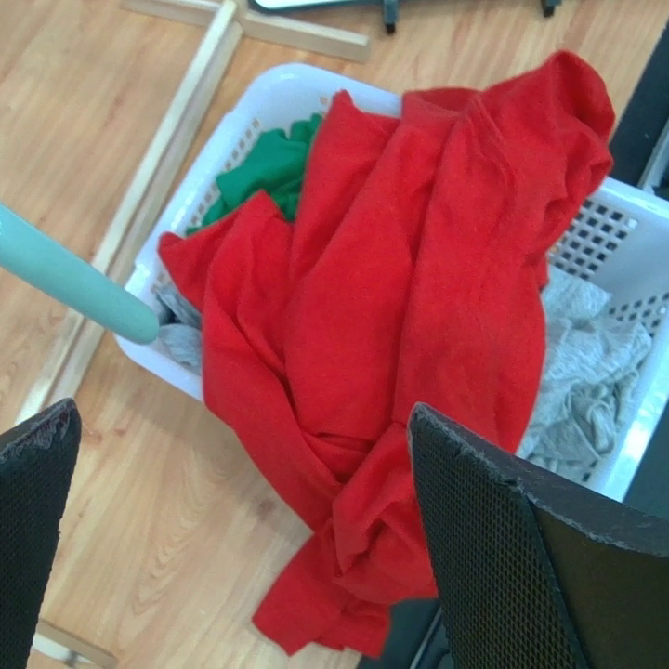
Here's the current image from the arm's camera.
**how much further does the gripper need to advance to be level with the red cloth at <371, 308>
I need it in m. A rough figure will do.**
0.17 m.

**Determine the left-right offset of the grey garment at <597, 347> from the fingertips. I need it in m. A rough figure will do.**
0.22 m to the right.

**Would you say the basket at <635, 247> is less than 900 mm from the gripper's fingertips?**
Yes.

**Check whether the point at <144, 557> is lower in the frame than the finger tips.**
Yes.

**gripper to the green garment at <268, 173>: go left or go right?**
Right.

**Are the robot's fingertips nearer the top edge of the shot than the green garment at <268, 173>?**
No.

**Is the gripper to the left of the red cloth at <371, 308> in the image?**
Yes.

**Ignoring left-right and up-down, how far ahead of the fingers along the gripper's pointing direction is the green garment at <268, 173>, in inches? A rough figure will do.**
12 in.

